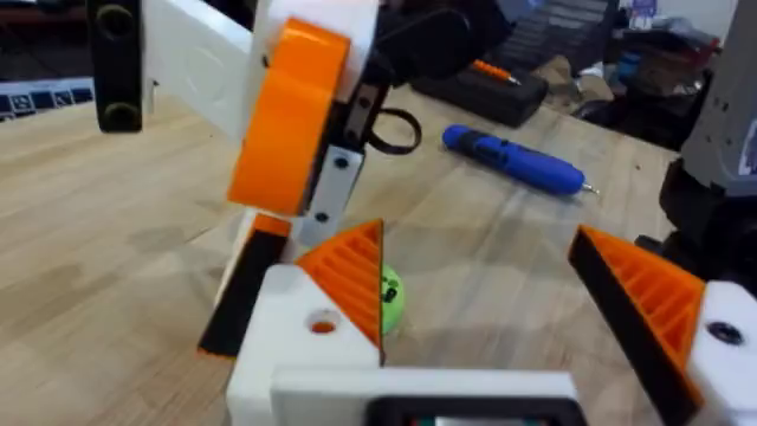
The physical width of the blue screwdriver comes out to 47 mm.
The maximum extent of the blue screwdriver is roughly 235 mm.
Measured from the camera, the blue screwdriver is 595 mm away.
